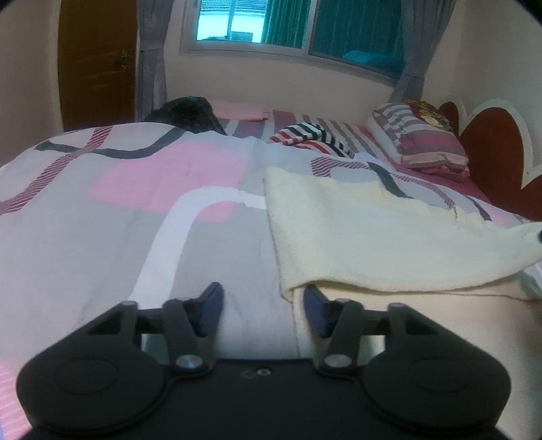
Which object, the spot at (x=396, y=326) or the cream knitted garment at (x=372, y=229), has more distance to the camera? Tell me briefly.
The cream knitted garment at (x=372, y=229) lies farther out.
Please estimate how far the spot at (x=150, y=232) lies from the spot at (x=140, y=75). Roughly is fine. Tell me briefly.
I'd say 1.73 meters.
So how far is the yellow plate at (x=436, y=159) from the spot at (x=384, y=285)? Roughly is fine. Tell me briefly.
I can't answer that: there isn't a yellow plate in the photo.
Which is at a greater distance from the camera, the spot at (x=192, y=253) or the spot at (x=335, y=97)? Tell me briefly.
Looks like the spot at (x=335, y=97).
